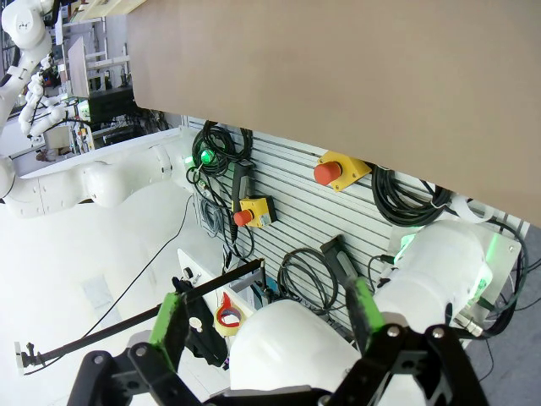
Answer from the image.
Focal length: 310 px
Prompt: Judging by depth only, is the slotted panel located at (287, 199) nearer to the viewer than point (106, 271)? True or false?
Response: True.

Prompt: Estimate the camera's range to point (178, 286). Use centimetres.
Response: Around 125.3 centimetres.

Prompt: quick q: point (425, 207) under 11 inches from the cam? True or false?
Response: False.

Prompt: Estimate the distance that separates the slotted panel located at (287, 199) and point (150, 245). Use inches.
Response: Around 64.7 inches.

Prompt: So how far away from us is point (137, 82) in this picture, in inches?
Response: Around 35.4 inches.

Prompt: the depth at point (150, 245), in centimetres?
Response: Around 211.1 centimetres.

